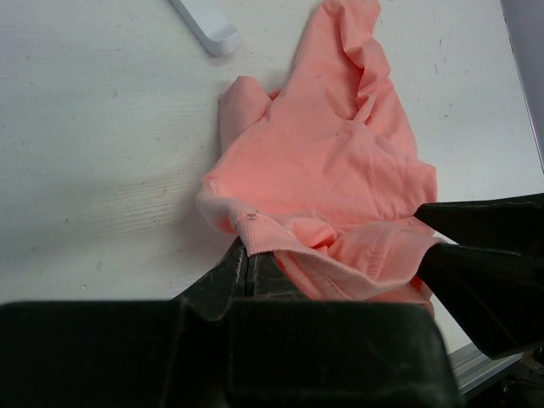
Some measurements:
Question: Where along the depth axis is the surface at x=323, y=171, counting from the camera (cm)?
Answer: 31.5 cm

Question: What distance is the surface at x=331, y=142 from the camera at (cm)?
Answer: 32.8 cm

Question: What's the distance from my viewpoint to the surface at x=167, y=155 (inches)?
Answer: 12.2 in

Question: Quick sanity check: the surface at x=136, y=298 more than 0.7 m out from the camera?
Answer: no

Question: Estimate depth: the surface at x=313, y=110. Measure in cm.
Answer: 33.2 cm

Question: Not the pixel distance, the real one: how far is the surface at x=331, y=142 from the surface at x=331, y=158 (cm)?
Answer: 1.8 cm

